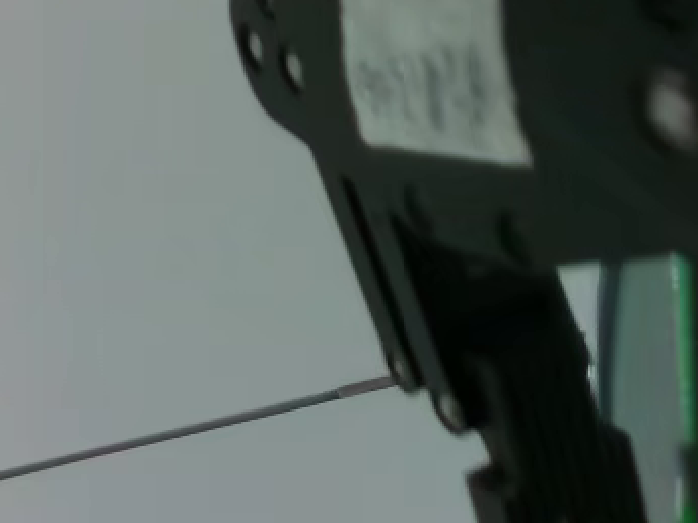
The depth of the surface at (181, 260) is 49.0 cm.
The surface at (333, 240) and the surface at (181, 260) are 6.1 cm apart.
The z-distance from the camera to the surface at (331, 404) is 47.5 cm.
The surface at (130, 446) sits 47.9 cm from the camera.
